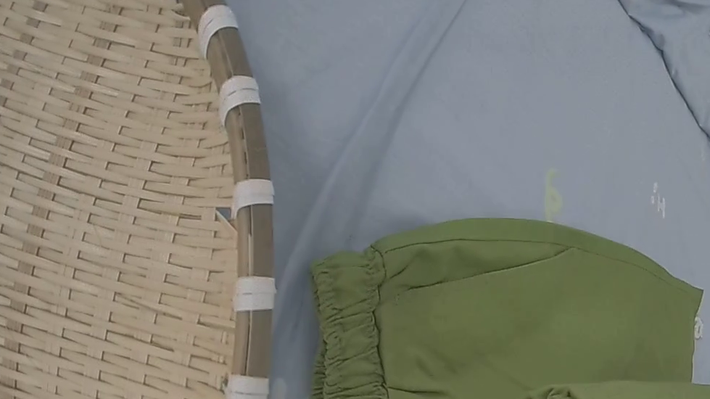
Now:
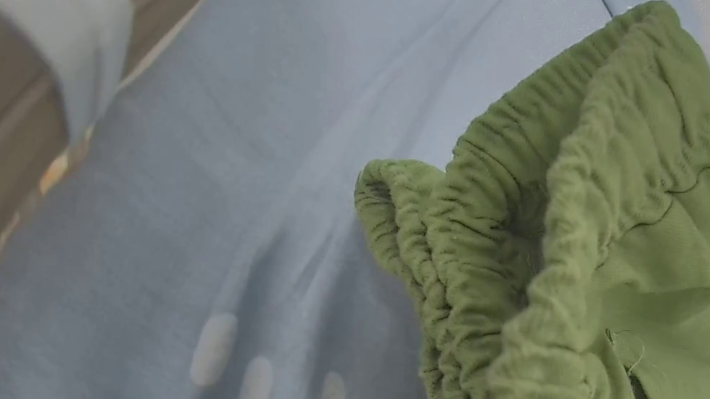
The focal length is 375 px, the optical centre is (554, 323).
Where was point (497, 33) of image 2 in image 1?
[446, 66]
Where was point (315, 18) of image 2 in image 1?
[277, 132]
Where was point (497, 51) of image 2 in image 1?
[445, 86]
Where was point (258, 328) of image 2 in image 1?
[278, 366]
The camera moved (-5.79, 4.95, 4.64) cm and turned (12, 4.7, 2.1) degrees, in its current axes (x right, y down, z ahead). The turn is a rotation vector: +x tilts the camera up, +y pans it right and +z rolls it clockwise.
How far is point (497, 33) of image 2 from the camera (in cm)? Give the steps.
In image 1: (446, 66)
Lens distortion: too large to triangulate
Estimated depth ≈ 17.7 cm
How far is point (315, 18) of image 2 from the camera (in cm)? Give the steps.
In image 1: (277, 132)
Lens distortion: too large to triangulate
Estimated depth ≈ 9.0 cm
